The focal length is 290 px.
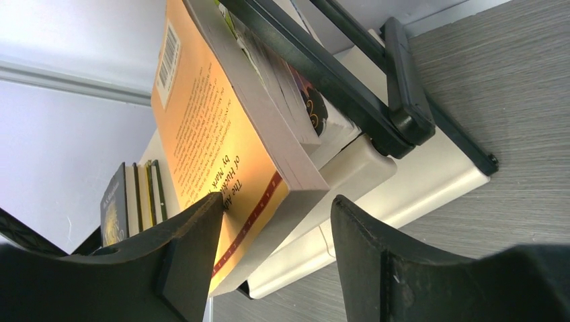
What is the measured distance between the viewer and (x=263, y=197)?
12.1cm

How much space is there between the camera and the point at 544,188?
28.0cm

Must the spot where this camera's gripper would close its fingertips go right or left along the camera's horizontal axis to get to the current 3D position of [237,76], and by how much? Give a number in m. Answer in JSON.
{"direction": "left", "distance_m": 0.019}

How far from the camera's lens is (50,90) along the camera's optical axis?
61.0 centimetres

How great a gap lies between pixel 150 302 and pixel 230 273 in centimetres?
8.6

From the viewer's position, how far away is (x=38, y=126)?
0.591 meters

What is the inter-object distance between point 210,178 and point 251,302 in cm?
53.4

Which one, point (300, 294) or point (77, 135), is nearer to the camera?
point (300, 294)

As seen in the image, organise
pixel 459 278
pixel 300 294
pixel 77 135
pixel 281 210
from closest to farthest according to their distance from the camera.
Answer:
pixel 459 278, pixel 281 210, pixel 300 294, pixel 77 135

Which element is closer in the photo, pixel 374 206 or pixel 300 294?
pixel 374 206

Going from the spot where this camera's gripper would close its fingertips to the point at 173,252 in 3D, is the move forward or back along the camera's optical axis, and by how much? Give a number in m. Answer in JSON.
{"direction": "back", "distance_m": 0.067}

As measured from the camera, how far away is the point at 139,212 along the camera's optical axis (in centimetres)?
38.1

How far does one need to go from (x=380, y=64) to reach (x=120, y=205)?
0.362m

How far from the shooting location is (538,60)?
289mm

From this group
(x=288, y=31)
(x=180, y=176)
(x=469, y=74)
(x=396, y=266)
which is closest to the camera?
(x=396, y=266)

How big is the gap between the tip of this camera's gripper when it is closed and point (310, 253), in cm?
34.0

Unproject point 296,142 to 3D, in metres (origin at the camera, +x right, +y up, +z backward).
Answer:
(0.007, 0.010, -0.129)

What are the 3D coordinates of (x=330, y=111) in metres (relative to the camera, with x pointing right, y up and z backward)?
(0.026, 0.029, -0.155)

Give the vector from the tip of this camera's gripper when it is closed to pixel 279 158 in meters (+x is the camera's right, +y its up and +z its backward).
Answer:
(0.002, 0.020, 0.032)

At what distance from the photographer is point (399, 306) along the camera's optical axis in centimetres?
6.6

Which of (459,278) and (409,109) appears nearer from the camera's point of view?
(459,278)

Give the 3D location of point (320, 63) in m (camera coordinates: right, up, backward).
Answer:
(0.021, 0.054, -0.154)

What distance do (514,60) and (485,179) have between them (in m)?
0.130

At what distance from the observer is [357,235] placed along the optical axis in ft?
0.327

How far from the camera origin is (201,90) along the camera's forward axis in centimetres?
16.5

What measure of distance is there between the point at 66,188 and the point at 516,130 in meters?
0.774

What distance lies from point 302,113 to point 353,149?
41 millimetres
